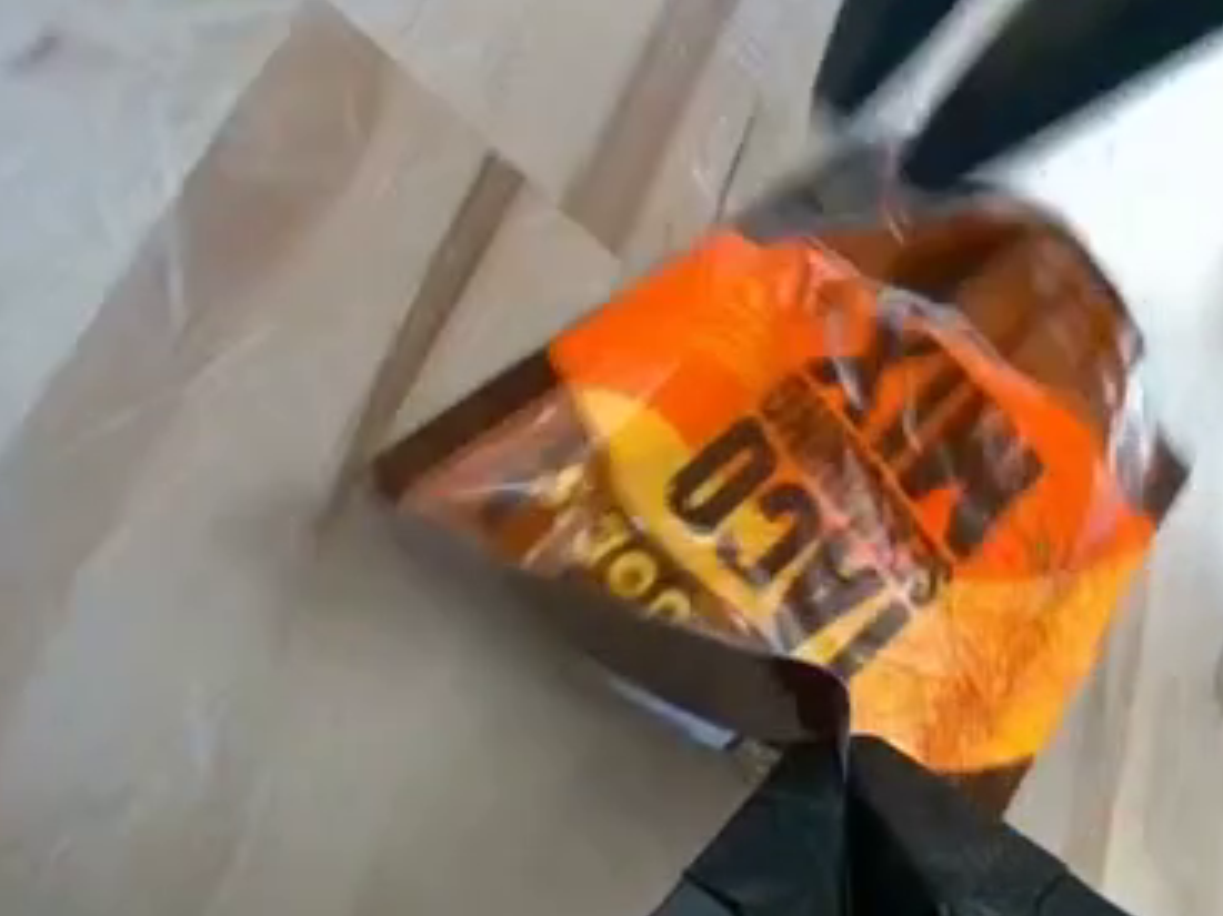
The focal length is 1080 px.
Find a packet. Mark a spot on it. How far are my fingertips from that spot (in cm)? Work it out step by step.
Where the fingertips would meet: at (823, 780), depth ≈ 11.0 cm
Packet: at (824, 464), depth ≈ 12.8 cm
Forward = object depth - fingertip depth = 12.8 - 11.0 = 1.8 cm
Right of the fingertips ≈ 0.2 cm
Down from the fingertips ≈ -3.4 cm
Straight-line distance = √(forward² + right² + down²) = √(1.8² + 0.2² + (-3.4)²) = 3.9 cm
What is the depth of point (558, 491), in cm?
11.3
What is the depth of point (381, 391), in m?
0.108
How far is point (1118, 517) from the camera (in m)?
0.149
